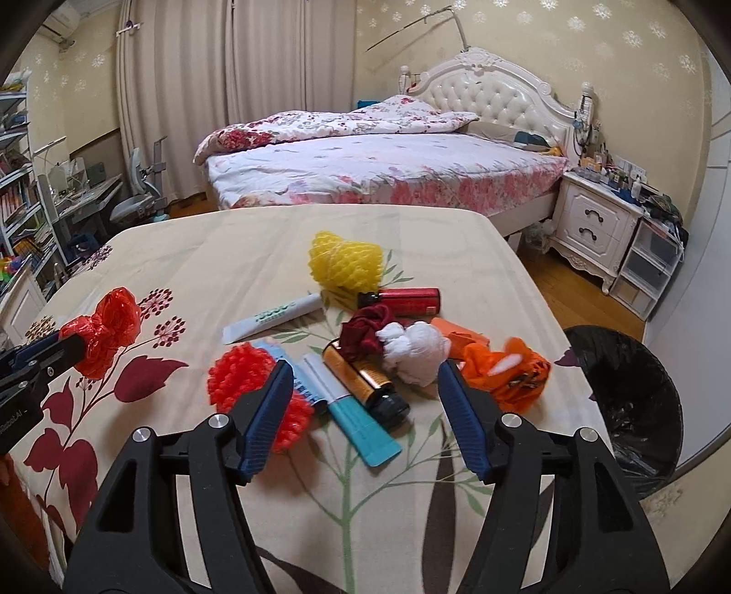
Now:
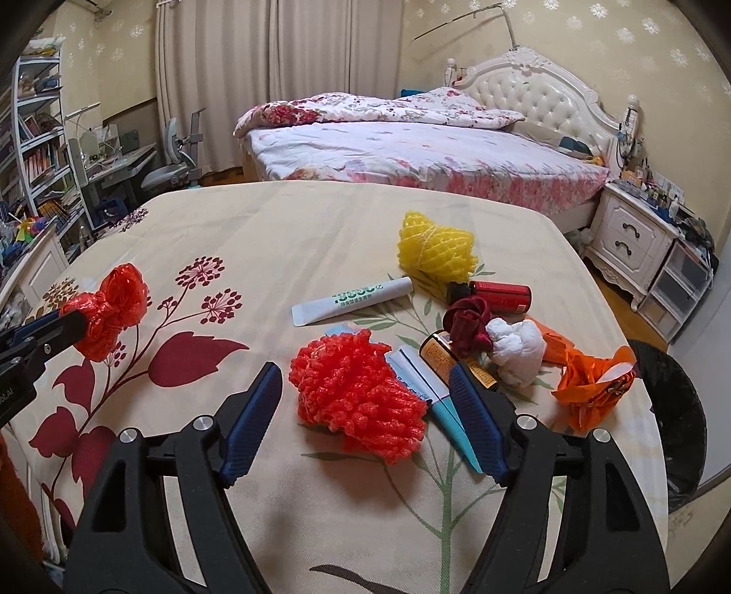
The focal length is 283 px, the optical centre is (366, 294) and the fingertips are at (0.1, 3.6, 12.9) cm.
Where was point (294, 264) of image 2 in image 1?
[229, 289]
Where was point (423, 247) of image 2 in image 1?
[330, 264]
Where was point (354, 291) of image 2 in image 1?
[272, 309]
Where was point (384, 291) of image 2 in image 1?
[297, 307]
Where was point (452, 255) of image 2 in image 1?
[354, 268]
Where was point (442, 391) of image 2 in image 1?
[340, 392]
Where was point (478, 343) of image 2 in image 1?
[364, 347]
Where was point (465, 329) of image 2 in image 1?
[351, 336]
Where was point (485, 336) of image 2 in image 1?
[371, 341]
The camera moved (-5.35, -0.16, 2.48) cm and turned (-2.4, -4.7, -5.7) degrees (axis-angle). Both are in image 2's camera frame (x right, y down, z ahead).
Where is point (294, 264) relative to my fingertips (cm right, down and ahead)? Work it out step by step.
Match in image 1: (229, 289)
Lens distortion: too large to triangulate
Depth ≈ 26.3 cm
Right of the camera ≈ -6.8 cm
Down from the camera ≈ -2.9 cm
From the fingertips = (right, down, depth) - fingertips = (-6.8, -2.9, 26.3) - (0.1, 3.6, 12.9) = (-6.9, -6.5, 13.4) cm
Is that point where the fingertips would close? no
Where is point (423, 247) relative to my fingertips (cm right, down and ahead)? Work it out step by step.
Match in image 1: (330, 264)
Lens distortion: small
With the camera's turn undone = (330, 264) rotated by (2.4, 4.7, 5.7) degrees = (357, 250)
Shift in x = 357 - 423 = -66 px
Pixels from centre = 357 - 366 = -9 px
Depth = (focal length · move right - pixels from centre · move ahead) / shift = (283 · (-5.35) - (-9) · 2.48) / (-66) = (-1514.05 - (-22.32)) / (-66) = -1491.73 / (-66) = 22.6 cm
Right of the camera ≈ 4.7 cm
Down from the camera ≈ -3.9 cm
From the fingertips = (right, down, depth) - fingertips = (4.7, -3.9, 22.6) - (0.1, 3.6, 12.9) = (4.6, -7.5, 9.7) cm
Is that point where the fingertips would close? no
